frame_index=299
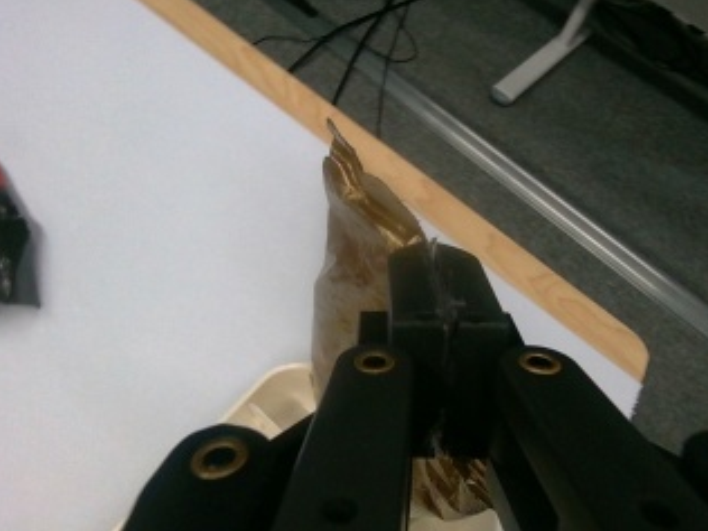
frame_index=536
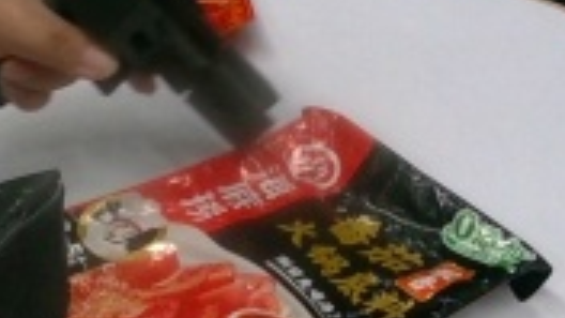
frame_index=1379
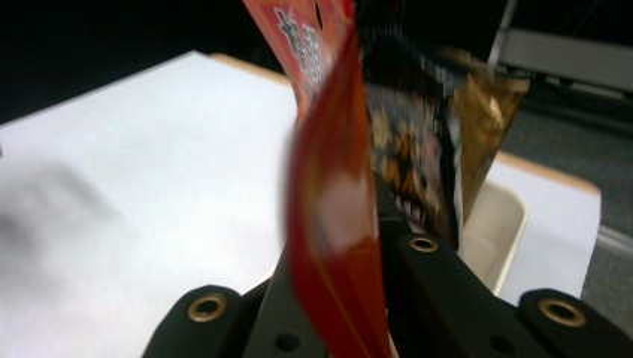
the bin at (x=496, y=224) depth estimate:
258 millimetres
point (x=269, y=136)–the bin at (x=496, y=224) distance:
333 millimetres
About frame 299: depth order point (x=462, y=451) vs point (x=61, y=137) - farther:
point (x=61, y=137)
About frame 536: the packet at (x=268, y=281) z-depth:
289 millimetres
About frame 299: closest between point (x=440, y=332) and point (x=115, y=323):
point (x=440, y=332)
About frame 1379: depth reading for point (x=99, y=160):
472 millimetres
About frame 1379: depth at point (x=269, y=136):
492 millimetres
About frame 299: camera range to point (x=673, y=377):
1074 millimetres
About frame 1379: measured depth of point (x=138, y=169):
452 millimetres
